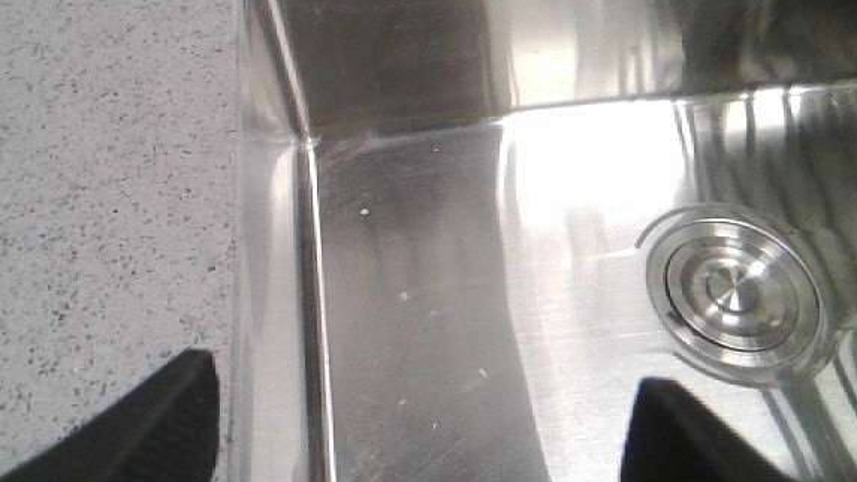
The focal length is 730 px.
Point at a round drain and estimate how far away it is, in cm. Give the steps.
Position in the image: (733, 292)
Endpoints: (651, 295), (820, 295)
Size in pixels = 820 - 651 = 169 px
Real size ≈ 11.5 cm
Depth = focal length × real size / size in pixels = 730 × 11.5 / 169 = 49.7 cm
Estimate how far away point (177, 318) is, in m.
0.271
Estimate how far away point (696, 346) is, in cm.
48.7
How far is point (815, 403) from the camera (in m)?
0.469
